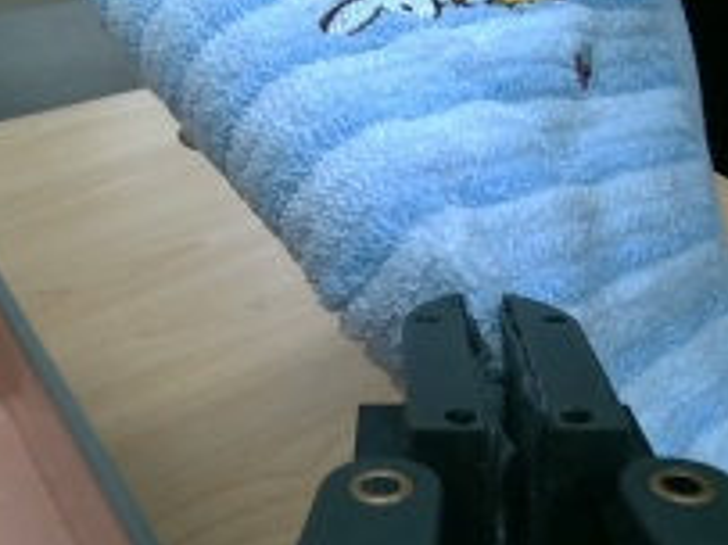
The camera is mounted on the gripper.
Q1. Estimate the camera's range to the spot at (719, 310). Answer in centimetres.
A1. About 15.6 cm.

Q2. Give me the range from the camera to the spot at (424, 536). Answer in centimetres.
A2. About 6.2 cm.

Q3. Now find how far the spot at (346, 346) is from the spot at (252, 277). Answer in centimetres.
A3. About 6.9 cm.

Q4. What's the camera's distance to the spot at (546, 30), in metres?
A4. About 0.163 m.

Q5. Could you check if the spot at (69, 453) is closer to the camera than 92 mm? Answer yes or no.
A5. No.

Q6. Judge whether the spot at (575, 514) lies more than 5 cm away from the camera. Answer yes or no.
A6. Yes.

